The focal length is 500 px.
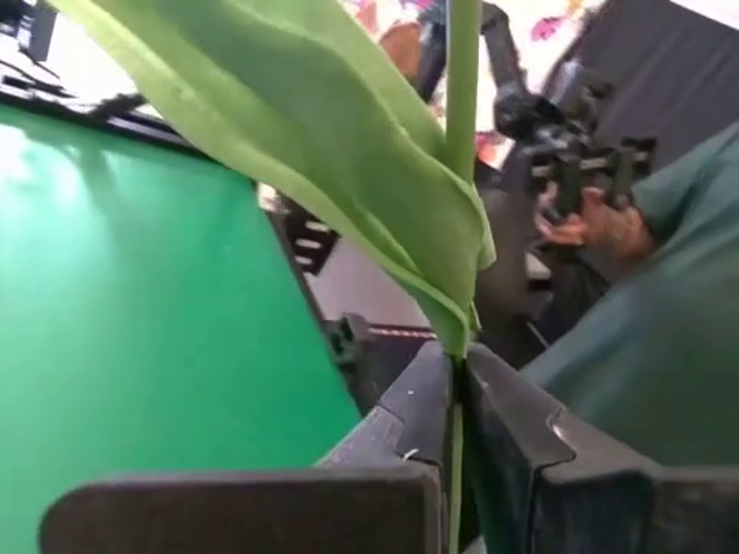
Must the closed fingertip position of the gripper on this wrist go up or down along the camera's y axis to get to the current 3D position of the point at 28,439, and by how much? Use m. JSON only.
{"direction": "down", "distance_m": 0.092}

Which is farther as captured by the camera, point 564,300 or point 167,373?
point 564,300

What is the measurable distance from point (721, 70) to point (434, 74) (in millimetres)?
1545

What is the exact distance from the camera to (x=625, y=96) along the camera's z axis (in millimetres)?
2019

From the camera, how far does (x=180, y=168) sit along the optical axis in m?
0.761

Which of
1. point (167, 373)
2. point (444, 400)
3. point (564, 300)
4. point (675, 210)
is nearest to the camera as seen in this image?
point (444, 400)

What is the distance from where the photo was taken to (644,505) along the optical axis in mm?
35

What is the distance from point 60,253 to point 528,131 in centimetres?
54.5

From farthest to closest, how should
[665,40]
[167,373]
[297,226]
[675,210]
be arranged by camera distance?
[665,40] → [297,226] → [675,210] → [167,373]

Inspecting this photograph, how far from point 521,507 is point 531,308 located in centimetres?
158.7

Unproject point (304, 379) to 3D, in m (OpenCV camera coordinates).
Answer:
(-0.069, 0.109, 0.539)

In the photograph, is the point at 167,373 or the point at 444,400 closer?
the point at 444,400

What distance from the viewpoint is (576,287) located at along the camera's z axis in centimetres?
147.8

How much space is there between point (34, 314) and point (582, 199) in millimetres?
573

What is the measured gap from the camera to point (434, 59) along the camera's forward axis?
0.862m

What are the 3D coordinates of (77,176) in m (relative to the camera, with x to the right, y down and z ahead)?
(-0.345, -0.120, 0.620)

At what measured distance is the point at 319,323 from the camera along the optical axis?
0.632 metres

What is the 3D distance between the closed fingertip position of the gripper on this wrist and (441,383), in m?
0.028

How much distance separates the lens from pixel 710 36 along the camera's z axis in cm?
179.4

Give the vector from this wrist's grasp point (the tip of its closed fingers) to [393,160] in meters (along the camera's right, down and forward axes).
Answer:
(-0.015, -0.041, -0.020)

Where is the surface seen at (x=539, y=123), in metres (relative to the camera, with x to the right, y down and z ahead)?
(0.214, -0.192, 0.612)

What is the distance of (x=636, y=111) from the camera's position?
1.980m

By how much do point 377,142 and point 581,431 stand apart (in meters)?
0.056

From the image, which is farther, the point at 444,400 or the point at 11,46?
the point at 11,46

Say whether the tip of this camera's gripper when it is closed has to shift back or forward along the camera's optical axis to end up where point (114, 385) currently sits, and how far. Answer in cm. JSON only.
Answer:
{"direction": "forward", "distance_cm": 31.6}

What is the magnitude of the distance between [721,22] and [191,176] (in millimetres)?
2047

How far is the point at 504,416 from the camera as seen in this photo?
70 millimetres
